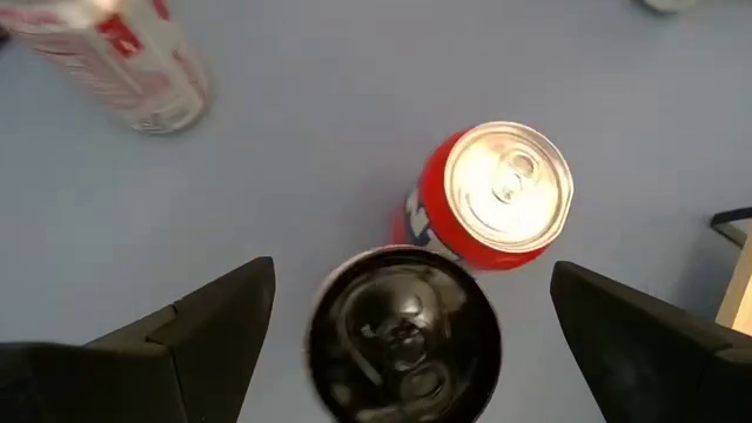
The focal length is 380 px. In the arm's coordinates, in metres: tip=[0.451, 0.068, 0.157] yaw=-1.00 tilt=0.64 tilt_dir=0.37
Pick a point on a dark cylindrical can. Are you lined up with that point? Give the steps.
Dark cylindrical can: pixel (402, 333)
Going straight down, the gripper lands at: (417, 279)
Error right in the image ~ -0.004 m
Error up in the image ~ -0.015 m
Image right, in the arm's axes = (cos(yaw), sin(yaw)) = (cos(-1.00), sin(-1.00)) = (0.540, -0.841)
Image up, in the arm's axes = (-sin(yaw), cos(yaw)) = (0.841, 0.540)
Move = error right * image right + error up * image up = -0.004 * (0.540, -0.841) + (-0.015) * (0.841, 0.540) = (-0.015, -0.005) m
New position = tip + move = (0.451, 0.068) + (-0.015, -0.005) = (0.436, 0.063) m
Length of the move = sqrt((-0.015)**2 + (-0.005)**2) = 0.016 m
Lined up (within 0.02 m)? 0.016 < 0.02, so yes
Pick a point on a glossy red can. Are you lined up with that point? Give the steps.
Glossy red can: pixel (494, 200)
Going straight down, the gripper lands at: (417, 279)
Error right in the image ~ 0.040 m
Error up in the image ~ 0.035 m
Image right, in the arm's axes = (cos(yaw), sin(yaw)) = (cos(-1.00), sin(-1.00)) = (0.540, -0.841)
Image up, in the arm's axes = (-sin(yaw), cos(yaw)) = (0.841, 0.540)
Move = error right * image right + error up * image up = 0.040 * (0.540, -0.841) + 0.035 * (0.841, 0.540) = (0.051, -0.015) m
New position = tip + move = (0.451, 0.068) + (0.051, -0.015) = (0.502, 0.053) m
Length of the move = sqrt(0.051**2 + (-0.015)**2) = 0.053 m
Lined up (within 0.02 m)? 0.053 >= 0.02, so no
